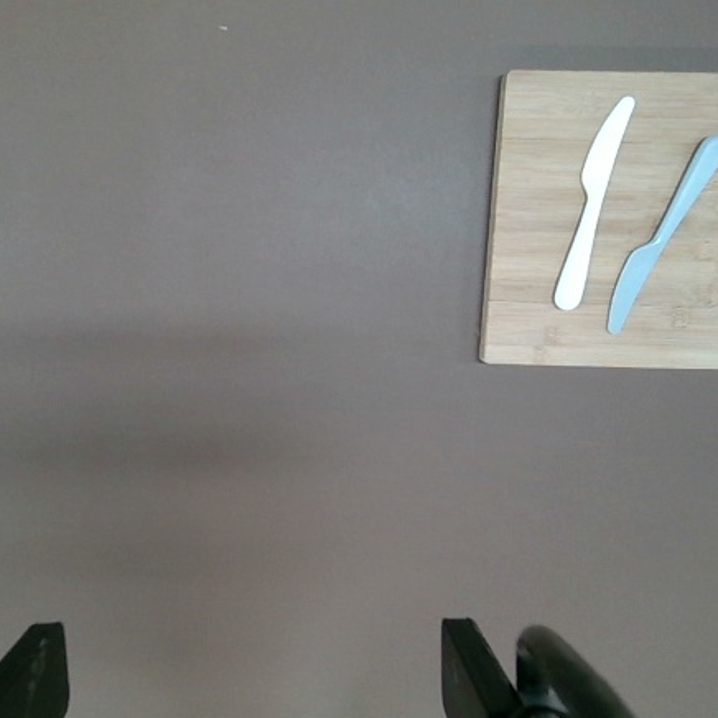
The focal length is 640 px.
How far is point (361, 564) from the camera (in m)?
0.614
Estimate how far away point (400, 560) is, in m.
0.613
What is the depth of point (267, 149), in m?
0.535
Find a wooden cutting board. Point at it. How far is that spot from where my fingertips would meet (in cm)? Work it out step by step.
Where the fingertips would meet: pixel (253, 629), depth: about 16.4 cm
Wooden cutting board: pixel (707, 312), depth: about 54.9 cm
Ahead = object depth - fingertip depth = 54.9 - 16.4 = 38.5 cm
Right of the fingertips: about 36.9 cm
Down from the fingertips: about -13.4 cm
Distance = sqrt(ahead^2 + right^2 + down^2) = sqrt(38.5^2 + 36.9^2 + (-13.4)^2) = 55.0 cm
